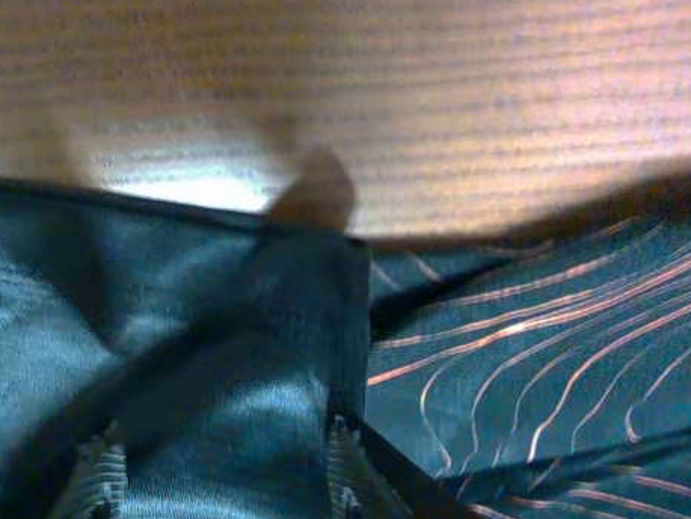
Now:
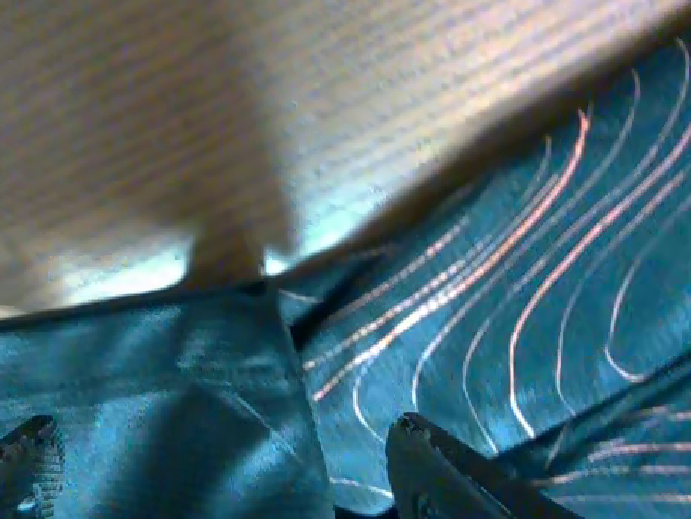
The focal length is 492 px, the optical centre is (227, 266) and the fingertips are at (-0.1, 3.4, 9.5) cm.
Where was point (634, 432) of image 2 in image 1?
[605, 481]
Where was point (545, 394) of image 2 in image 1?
[565, 429]
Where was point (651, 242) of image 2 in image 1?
out of view
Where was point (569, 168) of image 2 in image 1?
out of view
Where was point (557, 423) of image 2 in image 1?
[554, 455]
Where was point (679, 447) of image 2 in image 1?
[631, 503]
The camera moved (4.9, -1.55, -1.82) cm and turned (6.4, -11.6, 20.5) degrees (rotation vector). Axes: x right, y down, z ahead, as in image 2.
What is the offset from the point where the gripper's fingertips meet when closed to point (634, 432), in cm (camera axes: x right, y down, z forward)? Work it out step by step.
Match in image 1: (605, 481)
Lens distortion: small
Corrected for the turn = (605, 481) rotated by (-6.4, 11.6, -20.5) degrees = (905, 396)
Disparity in x = 905 - 634 = 271 px
Pixels from centre = 905 - 227 = 678 px
Depth = (focal length · move right - pixels from centre · move ahead) / disparity = (492 · 4.9 - 678 · (-1.82)) / 271 = (2410.8 - (-1233.96)) / 271 = 3644.76 / 271 = 13.4 cm
Right of the camera ≈ 11.3 cm
Down from the camera ≈ 4.6 cm
From the fingertips = (right, down, depth) - fingertips = (11.3, 4.6, 13.4) - (-0.1, 3.4, 9.5) = (11.4, 1.2, 3.9) cm
Between the fingers? no
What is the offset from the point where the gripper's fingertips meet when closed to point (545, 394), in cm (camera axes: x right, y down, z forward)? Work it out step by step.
Match in image 1: (565, 429)
Lens distortion: small
Corrected for the turn = (565, 429) rotated by (-6.4, 11.6, -20.5) degrees = (812, 349)
Disparity in x = 812 - 545 = 267 px
Pixels from centre = 812 - 227 = 585 px
Depth = (focal length · move right - pixels from centre · move ahead) / disparity = (492 · 4.9 - 585 · (-1.82)) / 267 = (2410.8 - (-1064.7)) / 267 = 3475.5 / 267 = 13.0 cm
Right of the camera = (x - centre x) · depth / focal length = (545 - 227) · 13.0 / 492 = 8.4 cm
Down from the camera = (y - centre y) · depth / focal length = (394 - 266) · 13.0 / 492 = 3.4 cm
From the fingertips = (right, down, depth) - fingertips = (8.4, 3.4, 13.0) - (-0.1, 3.4, 9.5) = (8.5, 0.0, 3.5) cm
Between the fingers? no
